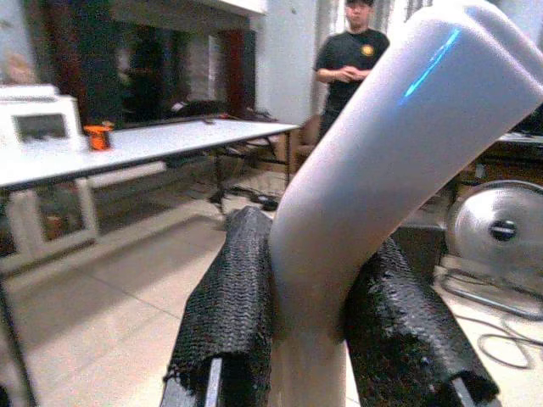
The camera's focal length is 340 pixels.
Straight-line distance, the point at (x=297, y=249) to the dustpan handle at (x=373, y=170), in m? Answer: 0.022 metres
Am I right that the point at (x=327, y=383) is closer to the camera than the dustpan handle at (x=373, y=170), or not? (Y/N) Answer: N
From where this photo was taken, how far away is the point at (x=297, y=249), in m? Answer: 0.069 metres
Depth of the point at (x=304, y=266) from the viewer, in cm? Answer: 6.9 centimetres
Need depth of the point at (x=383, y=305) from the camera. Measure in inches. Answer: 2.4 inches
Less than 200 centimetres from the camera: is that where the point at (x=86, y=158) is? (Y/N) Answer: Y
